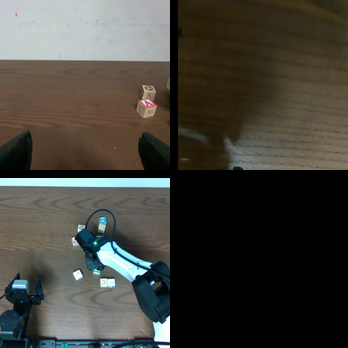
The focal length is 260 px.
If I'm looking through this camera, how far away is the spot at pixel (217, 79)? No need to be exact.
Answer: 10 cm
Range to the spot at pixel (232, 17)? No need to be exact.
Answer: 10 cm
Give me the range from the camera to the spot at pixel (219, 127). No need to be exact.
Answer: 11 cm
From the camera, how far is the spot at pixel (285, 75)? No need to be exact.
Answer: 11 cm
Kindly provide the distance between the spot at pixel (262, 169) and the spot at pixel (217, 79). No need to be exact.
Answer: 5 cm
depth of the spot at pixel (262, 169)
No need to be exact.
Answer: 12 cm
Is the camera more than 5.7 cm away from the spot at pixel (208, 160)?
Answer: Yes
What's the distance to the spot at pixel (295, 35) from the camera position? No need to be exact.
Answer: 11 cm
